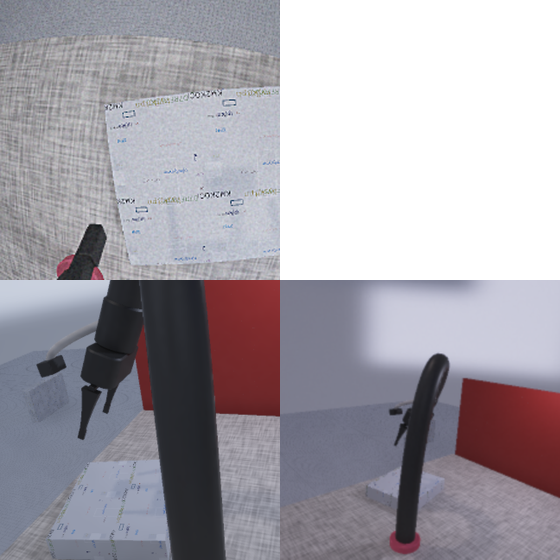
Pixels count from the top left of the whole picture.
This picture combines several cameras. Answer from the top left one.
### What's the camera depth reading for the box at (212, 173) (inches)? A rough figure will do. Say it as you would aloud.
ten inches

### What is the distance between the camera and the spot at pixel (242, 86) (inches)? A rough figure will do. Say it as you would aloud.
eleven inches

### Tell me the distance from the viewpoint to the spot at pixel (203, 248). I need it in inches. A rough figure will do. Say it as you would aloud.
ten inches

### Now find how far the box at (212, 173) is from the spot at pixel (262, 102). I need it in inches. A rough figure will do. Say it as you would aloud.
four inches

